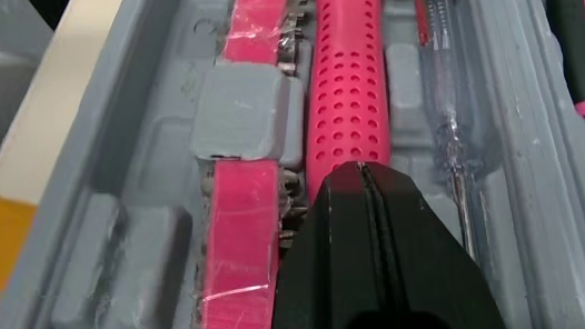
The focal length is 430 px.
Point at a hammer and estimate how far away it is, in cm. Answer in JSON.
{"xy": [347, 60], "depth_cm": 12.3}
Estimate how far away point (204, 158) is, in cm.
11.0
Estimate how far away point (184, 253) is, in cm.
10.5
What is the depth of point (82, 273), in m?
0.10
